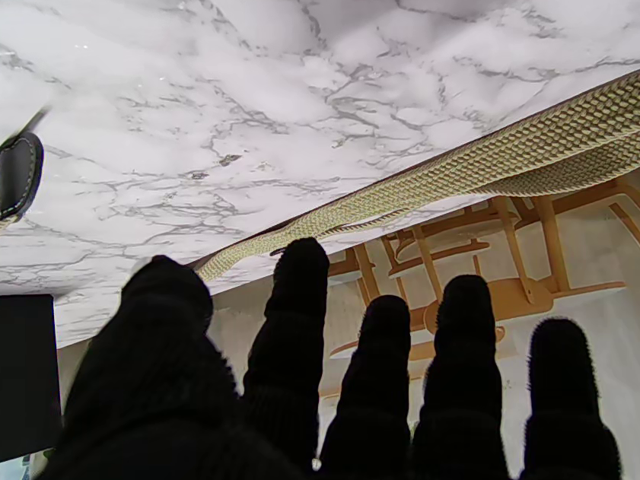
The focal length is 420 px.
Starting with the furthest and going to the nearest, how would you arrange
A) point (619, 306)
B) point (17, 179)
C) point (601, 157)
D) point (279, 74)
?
1. point (619, 306)
2. point (601, 157)
3. point (17, 179)
4. point (279, 74)

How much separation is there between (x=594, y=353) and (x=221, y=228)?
1.595 feet

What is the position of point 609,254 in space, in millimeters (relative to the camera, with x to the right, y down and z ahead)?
(394, 20, 529)

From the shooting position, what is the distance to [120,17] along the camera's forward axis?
0.137 m

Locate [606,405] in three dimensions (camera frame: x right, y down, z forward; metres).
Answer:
(0.358, 0.206, 0.484)

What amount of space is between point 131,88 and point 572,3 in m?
0.182

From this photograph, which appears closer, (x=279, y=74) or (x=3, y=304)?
(x=279, y=74)

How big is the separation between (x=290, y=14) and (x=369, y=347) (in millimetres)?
118

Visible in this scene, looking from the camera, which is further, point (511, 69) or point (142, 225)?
point (142, 225)

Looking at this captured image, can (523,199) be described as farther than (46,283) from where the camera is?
Yes

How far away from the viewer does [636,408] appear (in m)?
0.472

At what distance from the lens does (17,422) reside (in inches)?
15.37

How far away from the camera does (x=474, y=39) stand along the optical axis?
0.576ft

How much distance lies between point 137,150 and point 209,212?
0.335 feet

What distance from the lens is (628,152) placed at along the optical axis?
29.0cm

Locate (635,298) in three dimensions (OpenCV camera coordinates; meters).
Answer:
(0.413, 0.076, 0.504)

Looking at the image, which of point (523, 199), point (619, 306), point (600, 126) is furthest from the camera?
point (523, 199)

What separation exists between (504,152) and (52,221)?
29.5 cm

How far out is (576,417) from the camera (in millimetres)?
101

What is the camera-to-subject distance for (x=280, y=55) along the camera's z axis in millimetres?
166

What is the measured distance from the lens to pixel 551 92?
0.231 m

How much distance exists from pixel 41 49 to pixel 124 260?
26.6 cm

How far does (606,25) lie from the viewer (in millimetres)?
180
